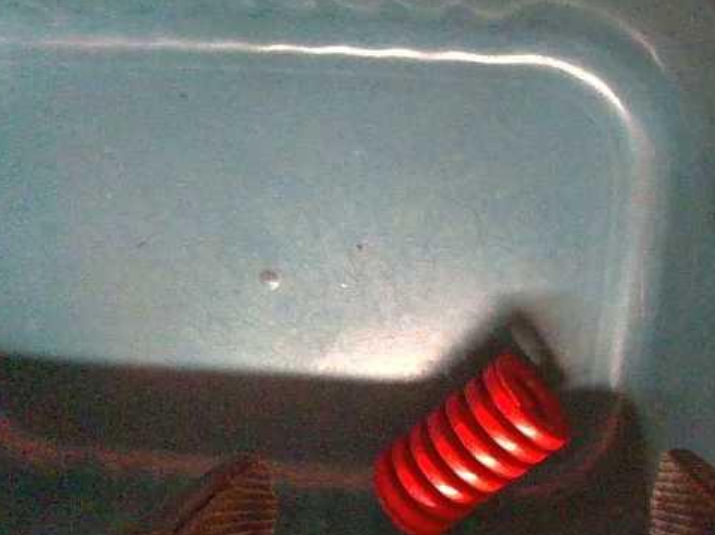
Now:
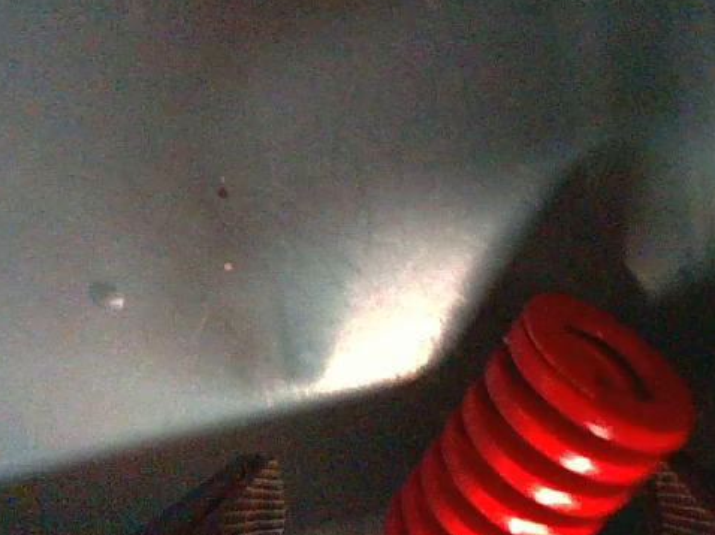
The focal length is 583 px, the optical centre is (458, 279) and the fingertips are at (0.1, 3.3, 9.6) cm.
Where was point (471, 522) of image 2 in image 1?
[438, 466]
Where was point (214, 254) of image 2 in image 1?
[340, 276]
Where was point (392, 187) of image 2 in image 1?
[447, 274]
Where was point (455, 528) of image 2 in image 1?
[427, 468]
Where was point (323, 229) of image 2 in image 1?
[404, 283]
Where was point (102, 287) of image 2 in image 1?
[269, 274]
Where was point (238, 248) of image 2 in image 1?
[354, 278]
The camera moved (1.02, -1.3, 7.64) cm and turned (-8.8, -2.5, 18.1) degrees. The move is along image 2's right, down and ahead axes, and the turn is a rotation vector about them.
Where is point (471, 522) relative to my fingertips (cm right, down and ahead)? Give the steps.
In image 1: (438, 466)
Lens distortion: small
With the camera's turn undone = (438, 466) rotated by (8.8, 2.5, -18.1) degrees = (507, 366)
Parallax in y = 366 - 522 = -156 px
Pixels from centre = 366 - 279 = 87 px
Depth = (focal length * move down - pixels from centre * move ahead) / parallax = (583 * (-1.3) - 87 * 7.64) / (-156) = (-757.9 - 664.68) / (-156) = -1422.58 / (-156) = 9.1 cm
Right of the camera = (x - centre x) * depth / focal length = (471 - 458) * 9.1 / 583 = 0.2 cm
Down from the camera = (y - centre y) * depth / focal length = (522 - 279) * 9.1 / 583 = 3.8 cm
Offset = (right, down, depth) - fingertips = (0.2, 3.8, 9.1) - (0.1, 3.3, 9.6) = (0.1, 0.5, -0.5) cm
If I closed now, would that point be between the fingertips? yes
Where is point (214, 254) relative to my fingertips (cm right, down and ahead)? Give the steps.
In image 1: (340, 276)
Lens distortion: small
With the camera's turn undone = (340, 276) rotated by (8.8, 2.5, -18.1) degrees = (356, 221)
Parallax in x = 356 - 214 = 142 px
Pixels from centre = 356 - 458 = -102 px
Depth = (focal length * move right - pixels from centre * move ahead) / parallax = (583 * 1.02 - (-102) * 7.64) / 142 = (594.66 - (-779.28)) / 142 = 1373.94 / 142 = 9.7 cm
Right of the camera = (x - centre x) * depth / focal length = (214 - 458) * 9.7 / 583 = -4.1 cm
Down from the camera = (y - centre y) * depth / focal length = (254 - 279) * 9.7 / 583 = -0.4 cm
Offset = (right, down, depth) - fingertips = (-4.1, -0.4, 9.7) - (0.1, 3.3, 9.6) = (-4.2, -3.7, 0.1) cm
If I closed now, would that point be between the fingertips? no
